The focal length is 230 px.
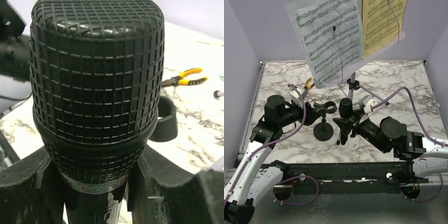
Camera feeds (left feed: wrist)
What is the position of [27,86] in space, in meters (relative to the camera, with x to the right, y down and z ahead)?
(-0.279, -0.087, 0.738)

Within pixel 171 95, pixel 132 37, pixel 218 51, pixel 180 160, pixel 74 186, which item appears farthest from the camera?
pixel 218 51

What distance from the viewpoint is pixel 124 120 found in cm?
6.1

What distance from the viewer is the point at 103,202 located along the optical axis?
3.79 inches

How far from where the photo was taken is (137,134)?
67 millimetres

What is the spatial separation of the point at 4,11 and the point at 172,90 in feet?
1.687

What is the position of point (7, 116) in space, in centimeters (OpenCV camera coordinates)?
(-31.6, 1.3, 67.2)

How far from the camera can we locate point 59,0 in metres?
0.057

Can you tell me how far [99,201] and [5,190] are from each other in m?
0.050

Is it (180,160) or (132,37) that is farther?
(180,160)

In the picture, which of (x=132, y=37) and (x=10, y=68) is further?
(x=10, y=68)

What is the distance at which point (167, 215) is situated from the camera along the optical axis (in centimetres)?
5.4

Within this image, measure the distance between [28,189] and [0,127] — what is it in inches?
25.74

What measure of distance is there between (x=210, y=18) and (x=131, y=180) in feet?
2.614

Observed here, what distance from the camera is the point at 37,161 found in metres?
0.092

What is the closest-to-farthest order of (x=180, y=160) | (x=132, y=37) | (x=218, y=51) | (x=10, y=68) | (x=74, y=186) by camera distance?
(x=132, y=37) → (x=74, y=186) → (x=10, y=68) → (x=180, y=160) → (x=218, y=51)

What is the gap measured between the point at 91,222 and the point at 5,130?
1.972ft

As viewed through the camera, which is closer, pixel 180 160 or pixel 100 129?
pixel 100 129

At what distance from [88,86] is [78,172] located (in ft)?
0.120

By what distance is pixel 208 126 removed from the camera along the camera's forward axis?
562 mm

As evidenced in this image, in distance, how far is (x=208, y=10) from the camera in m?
0.731

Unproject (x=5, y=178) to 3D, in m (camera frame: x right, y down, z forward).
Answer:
(-0.035, 0.022, 0.073)

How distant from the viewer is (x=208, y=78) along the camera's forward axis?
2.175 feet
